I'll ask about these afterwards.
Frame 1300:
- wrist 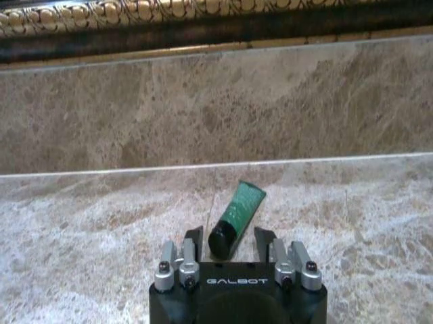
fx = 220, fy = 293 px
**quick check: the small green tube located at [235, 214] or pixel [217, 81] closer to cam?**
The small green tube located at [235, 214]

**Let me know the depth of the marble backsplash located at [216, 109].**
0.300 meters

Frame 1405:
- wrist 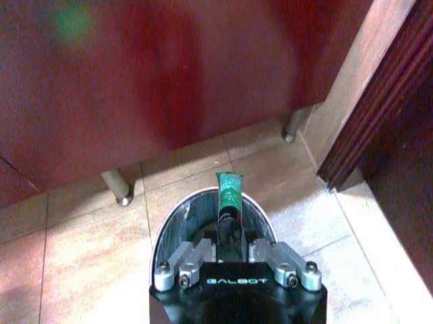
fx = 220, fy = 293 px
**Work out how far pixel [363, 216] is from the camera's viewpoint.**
0.658 meters

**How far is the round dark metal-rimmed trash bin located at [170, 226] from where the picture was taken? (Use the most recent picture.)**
0.418 meters

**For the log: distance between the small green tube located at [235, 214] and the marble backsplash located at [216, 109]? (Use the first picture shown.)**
0.122 meters

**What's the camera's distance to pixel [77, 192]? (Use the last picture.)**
0.703 meters

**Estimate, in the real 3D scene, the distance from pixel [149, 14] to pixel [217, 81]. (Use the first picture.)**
0.100 meters

